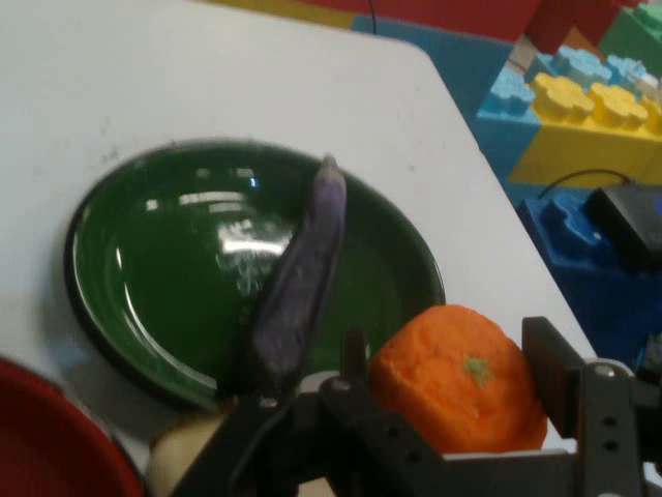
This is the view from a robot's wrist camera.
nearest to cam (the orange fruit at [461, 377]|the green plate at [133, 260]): orange fruit
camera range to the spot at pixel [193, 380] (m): 0.331
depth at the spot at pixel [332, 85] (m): 0.597
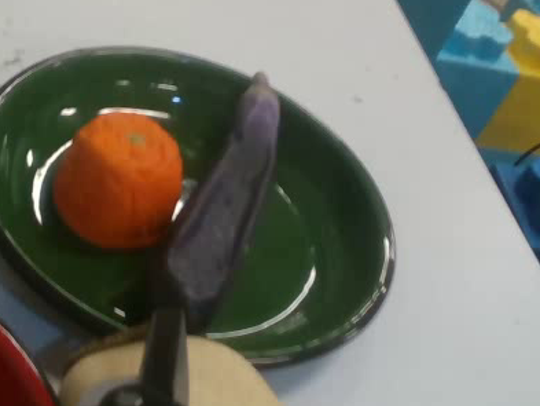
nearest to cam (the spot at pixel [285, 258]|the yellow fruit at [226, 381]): yellow fruit at [226, 381]
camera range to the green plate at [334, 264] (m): 0.454
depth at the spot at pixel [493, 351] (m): 0.469
